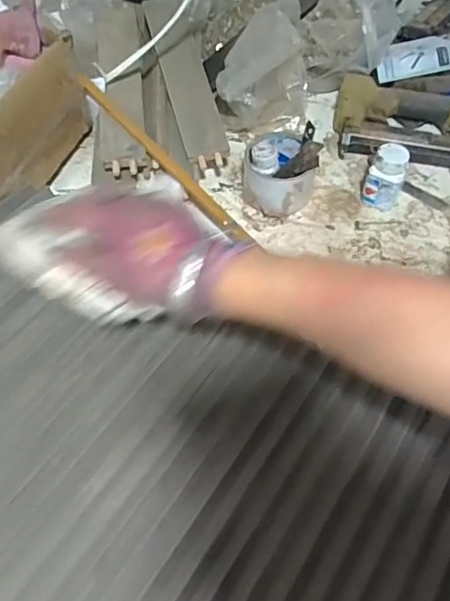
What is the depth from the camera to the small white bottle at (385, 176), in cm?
62.2
